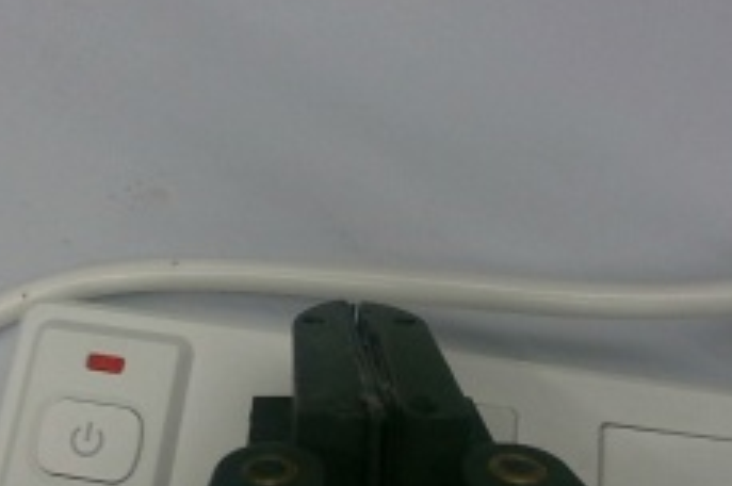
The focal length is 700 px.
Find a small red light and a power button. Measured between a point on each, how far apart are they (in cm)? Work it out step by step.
Small red light: pixel (107, 362), depth ≈ 12.5 cm
Power button: pixel (87, 436), depth ≈ 12.1 cm
Offset across the image ≈ 1.3 cm
Depth offset = 12.5 - 12.1 = 0.4 cm
Straight-line distance = √(offset across the image² + depth offset²) = √(1.3² + 0.4²) = 1.4 cm
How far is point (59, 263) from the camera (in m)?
0.16
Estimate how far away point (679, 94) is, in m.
0.17
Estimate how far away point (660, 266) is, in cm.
15.4
